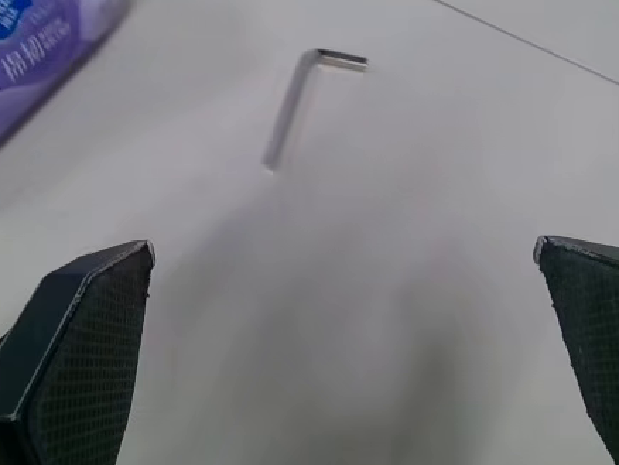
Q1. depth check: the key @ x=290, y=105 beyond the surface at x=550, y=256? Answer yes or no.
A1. Yes

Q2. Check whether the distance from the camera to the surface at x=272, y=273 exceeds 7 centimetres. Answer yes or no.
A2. Yes

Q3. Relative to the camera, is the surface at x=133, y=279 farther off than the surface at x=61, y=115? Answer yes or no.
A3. No

